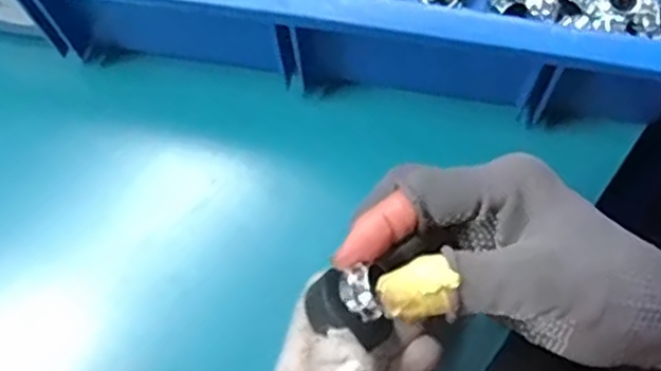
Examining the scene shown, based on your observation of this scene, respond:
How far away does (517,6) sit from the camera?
0.397m

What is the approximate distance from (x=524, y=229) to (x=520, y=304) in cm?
3.2

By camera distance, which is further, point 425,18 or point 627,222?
point 627,222

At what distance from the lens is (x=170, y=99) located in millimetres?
470

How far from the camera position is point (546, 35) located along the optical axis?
1.092 ft

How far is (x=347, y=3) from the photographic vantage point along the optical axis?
0.338m

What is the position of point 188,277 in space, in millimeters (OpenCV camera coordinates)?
(-100, 65, 555)

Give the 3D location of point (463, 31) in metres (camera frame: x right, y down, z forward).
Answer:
(0.061, -0.070, 0.335)

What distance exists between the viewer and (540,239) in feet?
1.020

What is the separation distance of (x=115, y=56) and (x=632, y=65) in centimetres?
28.7

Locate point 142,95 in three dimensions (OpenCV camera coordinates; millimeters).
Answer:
(-113, -55, 467)

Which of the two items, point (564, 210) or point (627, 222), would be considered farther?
point (627, 222)

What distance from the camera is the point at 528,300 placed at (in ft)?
0.992

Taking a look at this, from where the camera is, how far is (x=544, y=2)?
1.282 feet

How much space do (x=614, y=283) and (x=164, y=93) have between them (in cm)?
28.9

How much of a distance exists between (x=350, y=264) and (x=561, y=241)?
0.089m

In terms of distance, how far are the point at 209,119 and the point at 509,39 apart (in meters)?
0.215

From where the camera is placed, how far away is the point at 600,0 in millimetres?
405

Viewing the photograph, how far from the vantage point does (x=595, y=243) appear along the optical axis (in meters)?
0.316

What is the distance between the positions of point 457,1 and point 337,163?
137mm

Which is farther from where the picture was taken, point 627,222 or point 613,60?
point 627,222
